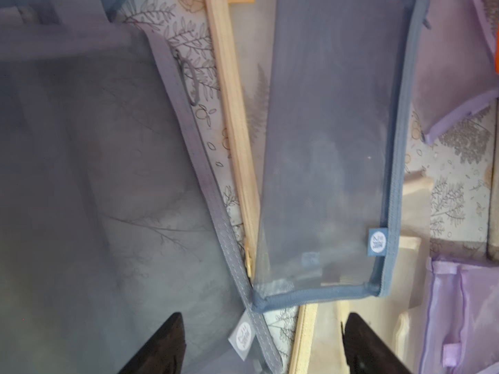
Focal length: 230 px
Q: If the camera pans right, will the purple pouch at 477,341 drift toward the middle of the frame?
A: yes
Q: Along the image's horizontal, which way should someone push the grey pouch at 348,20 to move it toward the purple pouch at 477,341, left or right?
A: right
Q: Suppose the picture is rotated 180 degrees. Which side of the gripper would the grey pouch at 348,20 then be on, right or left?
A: left
